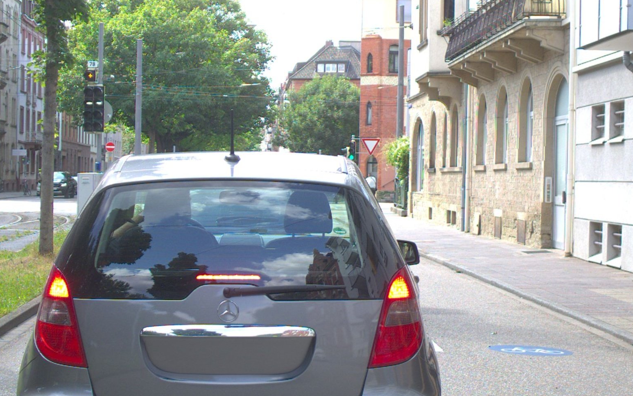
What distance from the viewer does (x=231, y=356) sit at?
5489 millimetres

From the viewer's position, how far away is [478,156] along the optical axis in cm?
3945

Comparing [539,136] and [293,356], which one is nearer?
[293,356]

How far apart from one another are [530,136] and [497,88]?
194 inches

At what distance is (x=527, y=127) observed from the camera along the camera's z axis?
32885 millimetres

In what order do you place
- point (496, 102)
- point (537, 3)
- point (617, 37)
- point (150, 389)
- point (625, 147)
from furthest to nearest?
point (496, 102) → point (537, 3) → point (625, 147) → point (617, 37) → point (150, 389)

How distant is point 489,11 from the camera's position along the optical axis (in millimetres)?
33652

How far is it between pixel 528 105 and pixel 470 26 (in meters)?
8.58

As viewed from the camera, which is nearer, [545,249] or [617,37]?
[617,37]

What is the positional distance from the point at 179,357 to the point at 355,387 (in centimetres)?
70

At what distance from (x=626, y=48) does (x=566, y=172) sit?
8268 mm

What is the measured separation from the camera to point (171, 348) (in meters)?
5.49

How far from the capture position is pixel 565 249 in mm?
28940

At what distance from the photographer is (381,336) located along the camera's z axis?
5614mm

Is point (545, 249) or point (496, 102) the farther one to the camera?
point (496, 102)

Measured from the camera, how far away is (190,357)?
18.0ft

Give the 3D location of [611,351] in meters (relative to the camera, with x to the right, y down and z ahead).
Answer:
(2.69, 1.39, 12.87)

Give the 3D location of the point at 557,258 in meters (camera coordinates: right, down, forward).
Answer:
(4.59, 1.14, 26.84)

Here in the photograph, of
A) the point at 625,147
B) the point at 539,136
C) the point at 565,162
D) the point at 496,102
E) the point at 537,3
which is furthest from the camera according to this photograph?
the point at 496,102

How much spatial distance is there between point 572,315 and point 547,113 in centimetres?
1446

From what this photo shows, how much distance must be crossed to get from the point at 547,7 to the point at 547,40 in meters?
2.07

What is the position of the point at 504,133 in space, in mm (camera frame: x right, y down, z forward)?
(4797, -1650, 35952)

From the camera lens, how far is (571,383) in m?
10.7
